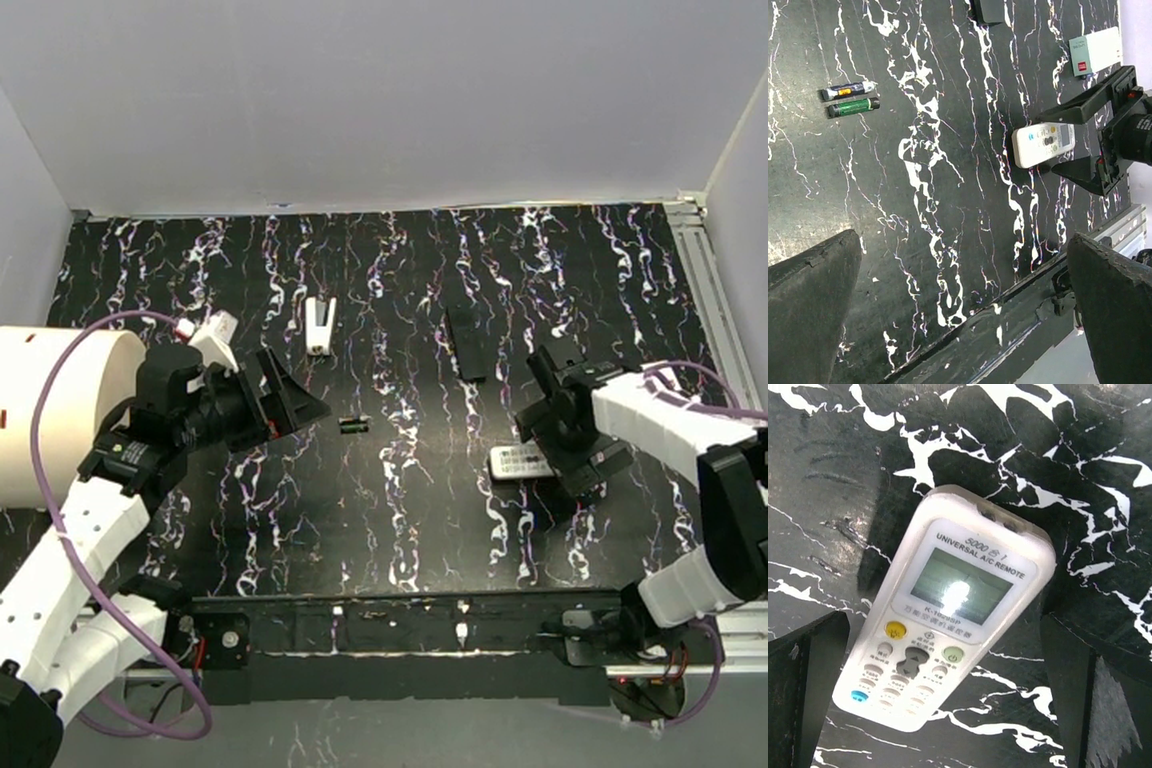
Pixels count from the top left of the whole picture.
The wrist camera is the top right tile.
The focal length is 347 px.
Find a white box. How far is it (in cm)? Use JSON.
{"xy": [1096, 52], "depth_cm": 52.7}
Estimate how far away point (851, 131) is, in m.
0.290
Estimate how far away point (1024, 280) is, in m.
0.476
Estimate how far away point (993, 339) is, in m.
0.438
